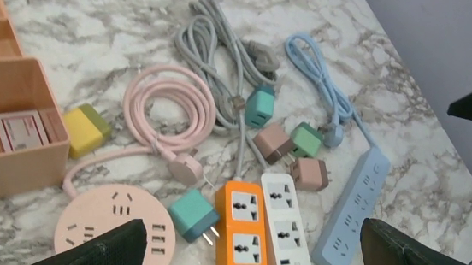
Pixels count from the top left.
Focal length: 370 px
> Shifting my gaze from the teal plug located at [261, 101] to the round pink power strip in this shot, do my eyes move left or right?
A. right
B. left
B
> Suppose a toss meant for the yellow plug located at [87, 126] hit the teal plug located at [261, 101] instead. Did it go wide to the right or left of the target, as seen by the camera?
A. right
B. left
A
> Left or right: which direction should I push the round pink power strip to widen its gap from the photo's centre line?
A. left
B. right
A
